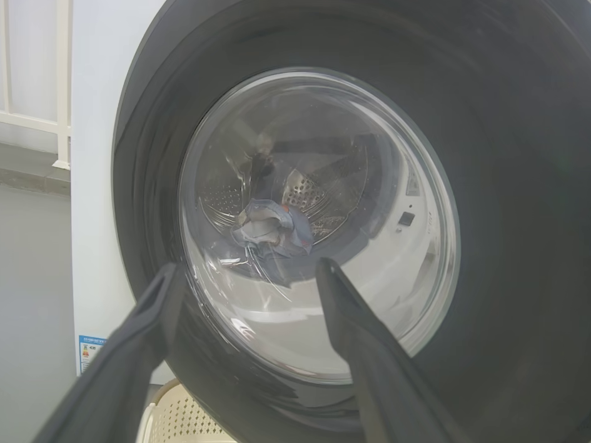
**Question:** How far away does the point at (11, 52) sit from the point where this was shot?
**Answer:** Approximately 77.1 centimetres.

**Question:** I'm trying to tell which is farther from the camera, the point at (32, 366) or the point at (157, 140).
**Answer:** The point at (32, 366).

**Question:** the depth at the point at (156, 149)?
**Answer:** Approximately 32.6 centimetres.

